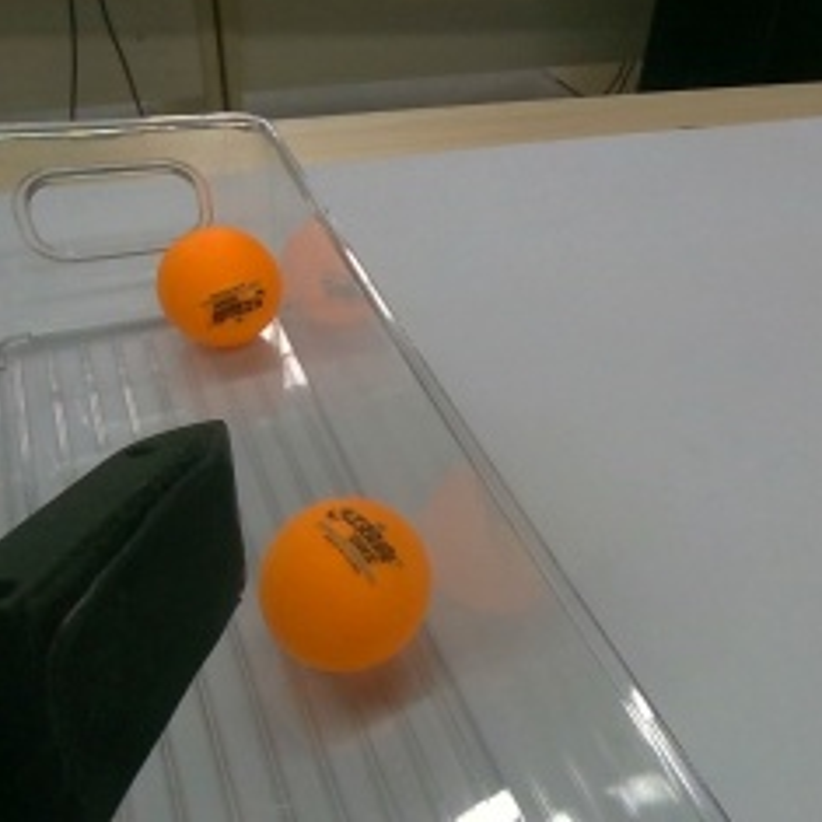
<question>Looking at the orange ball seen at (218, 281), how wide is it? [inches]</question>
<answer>1.5 in</answer>
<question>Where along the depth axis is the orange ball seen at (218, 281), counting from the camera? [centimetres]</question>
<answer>24.3 cm</answer>
